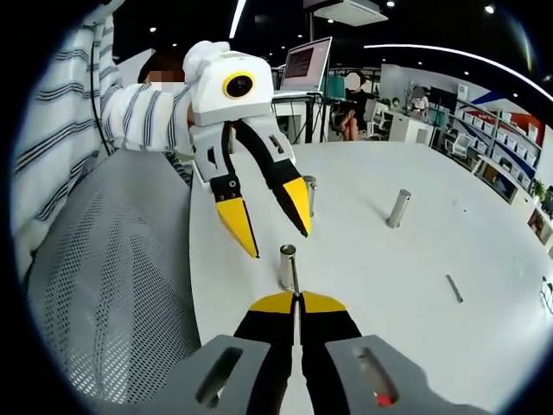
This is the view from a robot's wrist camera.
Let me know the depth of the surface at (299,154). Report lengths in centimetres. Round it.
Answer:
That's 50 cm.
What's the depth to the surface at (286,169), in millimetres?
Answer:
Roughly 155 mm from the viewpoint.
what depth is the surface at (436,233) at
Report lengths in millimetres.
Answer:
Its depth is about 253 mm.
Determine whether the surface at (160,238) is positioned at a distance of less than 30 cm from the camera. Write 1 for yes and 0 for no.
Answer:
1
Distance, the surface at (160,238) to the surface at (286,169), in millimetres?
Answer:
Best guess: 208 mm.
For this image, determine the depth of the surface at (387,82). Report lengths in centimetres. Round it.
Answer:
The depth is 394 cm.
